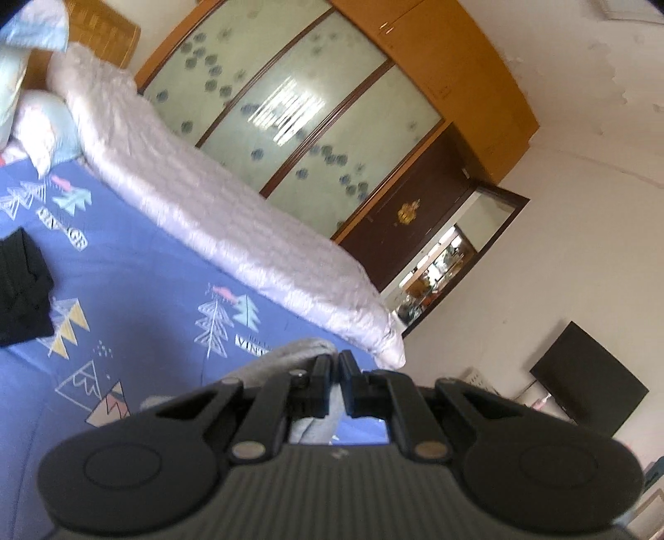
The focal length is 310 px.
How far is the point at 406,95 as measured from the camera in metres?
1.968

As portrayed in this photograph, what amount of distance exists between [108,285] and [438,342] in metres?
2.069

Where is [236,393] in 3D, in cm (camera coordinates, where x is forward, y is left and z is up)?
(8.4, 3.1, -3.3)

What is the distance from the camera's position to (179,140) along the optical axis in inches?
47.27

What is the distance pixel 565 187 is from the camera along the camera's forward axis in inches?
72.23

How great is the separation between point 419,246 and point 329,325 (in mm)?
2016

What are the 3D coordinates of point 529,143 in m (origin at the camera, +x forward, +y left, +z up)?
(2.325, -1.837, 1.369)

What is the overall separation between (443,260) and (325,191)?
4.725 ft

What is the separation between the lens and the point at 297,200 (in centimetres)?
219.0

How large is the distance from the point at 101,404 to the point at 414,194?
103.79 inches

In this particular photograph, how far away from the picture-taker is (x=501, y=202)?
2416 millimetres

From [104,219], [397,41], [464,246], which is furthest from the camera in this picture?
[464,246]

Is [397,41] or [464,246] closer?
[397,41]

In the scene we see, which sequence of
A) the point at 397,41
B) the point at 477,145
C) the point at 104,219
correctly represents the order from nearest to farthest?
the point at 104,219 < the point at 397,41 < the point at 477,145

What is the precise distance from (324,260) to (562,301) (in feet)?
4.782

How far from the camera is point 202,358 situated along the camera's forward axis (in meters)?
0.567

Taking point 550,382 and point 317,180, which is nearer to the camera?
point 550,382

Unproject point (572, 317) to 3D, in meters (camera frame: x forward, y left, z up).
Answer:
(1.410, -1.364, -0.196)

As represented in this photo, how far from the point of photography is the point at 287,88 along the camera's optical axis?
69.96 inches

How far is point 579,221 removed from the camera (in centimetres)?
163.2

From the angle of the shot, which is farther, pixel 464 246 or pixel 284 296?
pixel 464 246

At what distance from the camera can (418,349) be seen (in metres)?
2.227

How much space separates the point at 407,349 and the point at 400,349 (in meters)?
1.110
